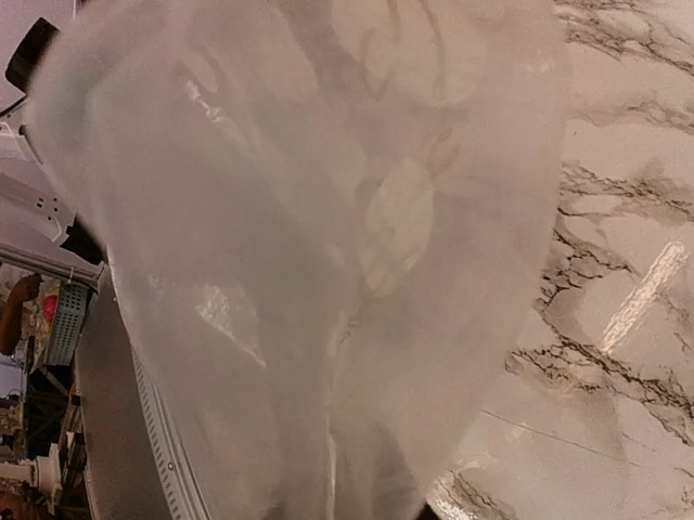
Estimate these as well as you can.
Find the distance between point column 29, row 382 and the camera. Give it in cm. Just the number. 256.7
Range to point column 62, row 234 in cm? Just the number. 48.1
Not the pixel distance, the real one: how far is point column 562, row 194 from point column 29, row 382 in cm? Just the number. 406.5
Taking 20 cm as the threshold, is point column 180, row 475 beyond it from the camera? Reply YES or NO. YES.
